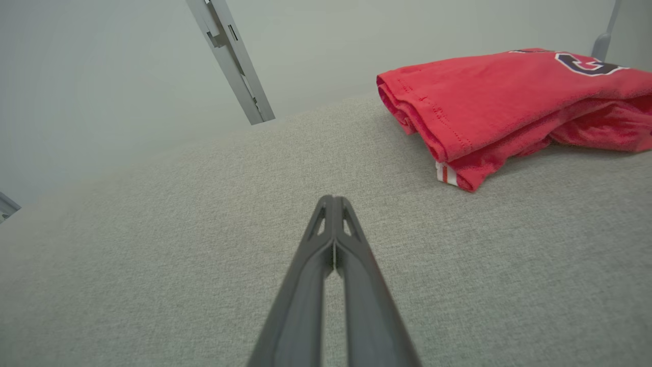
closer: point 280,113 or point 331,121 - Point 331,121
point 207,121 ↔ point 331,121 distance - 52.5cm
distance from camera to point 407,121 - 22.3cm
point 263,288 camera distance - 18.2cm
